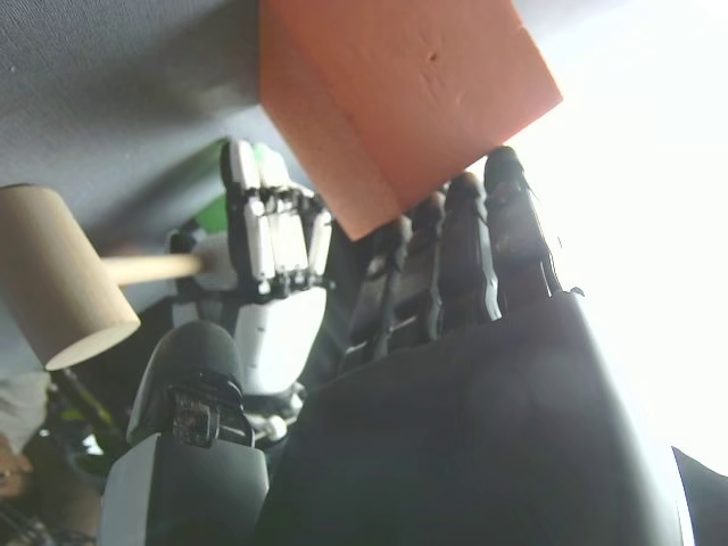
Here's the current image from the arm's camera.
Q1. For this image, determine the depth of point [422, 137]. Report lengths in inches. No need to be exact. Just the number.
A1. 6

Q2. I'd like the distance from the camera to point [168, 266]. Report lengths in inches. No need to be exact. Just the number.
A2. 9

Q3. What is the depth value of point [506, 91] in inches? No need to be exact. Just the number.
A3. 7

Q4. How far apart are point [217, 259] and point [27, 287] in real space, point to point in inches? No need to be exact. Just the number.
A4. 5

Q5. I'd like the distance from the camera to point [52, 333]. Report lengths in inches. No need to be exact. Just the number.
A5. 6

Q6. point [509, 57] or point [217, 259] nearer to camera
A6. point [509, 57]

